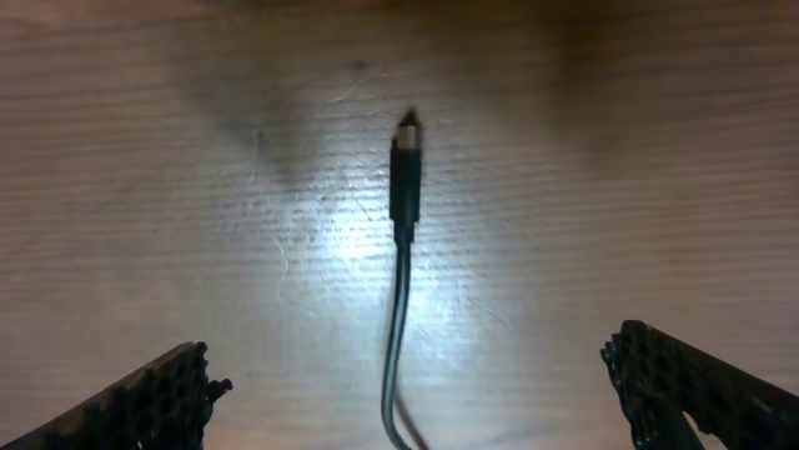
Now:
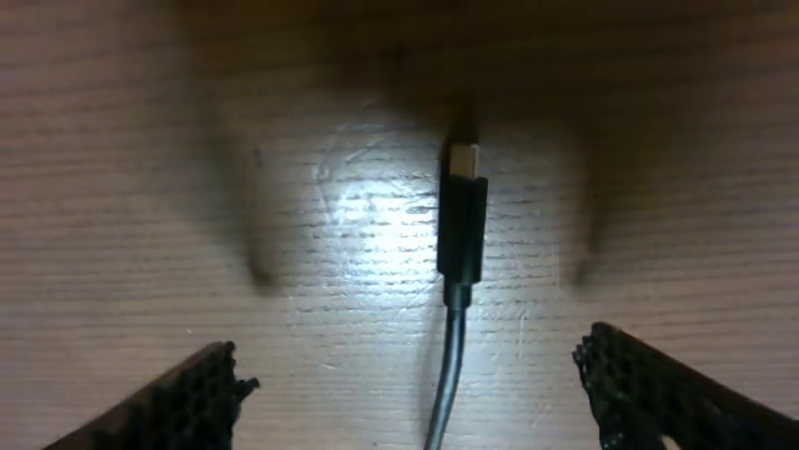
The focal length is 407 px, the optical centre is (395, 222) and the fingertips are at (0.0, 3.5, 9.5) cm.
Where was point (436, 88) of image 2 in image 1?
[386, 88]
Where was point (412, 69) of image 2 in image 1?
[369, 76]
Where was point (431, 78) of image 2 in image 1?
[382, 82]
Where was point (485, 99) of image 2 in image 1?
[424, 96]
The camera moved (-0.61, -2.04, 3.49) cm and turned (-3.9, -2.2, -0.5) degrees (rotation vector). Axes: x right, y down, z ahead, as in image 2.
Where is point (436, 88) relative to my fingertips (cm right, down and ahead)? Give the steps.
In image 1: (386, 88)
Lens distortion: small
Without the rotation = (386, 88) rotated by (3.9, 2.2, 0.5) degrees = (403, 57)
Shift in x = 403 - 436 = -33 px
Pixels from centre = 403 - 395 = 8 px
Depth = (focal length * move right - pixels from centre * move ahead) / shift = (407 * (-0.61) - 8 * 3.49) / (-33) = (-248.27 - 27.92) / (-33) = -276.19 / (-33) = 8.4 cm
Right of the camera = (x - centre x) * depth / focal length = (436 - 395) * 8.4 / 407 = 0.8 cm
Down from the camera = (y - centre y) * depth / focal length = (88 - 222) * 8.4 / 407 = -2.8 cm
From the fingertips = (right, down, depth) - fingertips = (0.8, -2.8, 8.4) - (0.0, 3.5, 9.5) = (0.8, -6.3, -1.1) cm
Between the fingers? no
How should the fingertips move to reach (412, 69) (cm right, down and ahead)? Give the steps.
In image 1: (369, 76)
Lens distortion: small
Without the rotation = (369, 76) rotated by (3.9, 2.2, 0.5) degrees = (386, 44)
Shift in x = 386 - 412 = -26 px
Pixels from centre = 386 - 395 = -9 px
Depth = (focal length * move right - pixels from centre * move ahead) / shift = (407 * (-0.61) - (-9) * 3.49) / (-26) = (-248.27 - (-31.41)) / (-26) = -216.86 / (-26) = 8.3 cm
Right of the camera = (x - centre x) * depth / focal length = (412 - 395) * 8.3 / 407 = 0.3 cm
Down from the camera = (y - centre y) * depth / focal length = (69 - 222) * 8.3 / 407 = -3.1 cm
From the fingertips = (right, down, depth) - fingertips = (0.3, -3.1, 8.3) - (0.0, 3.5, 9.5) = (0.3, -6.6, -1.2) cm
Between the fingers? no
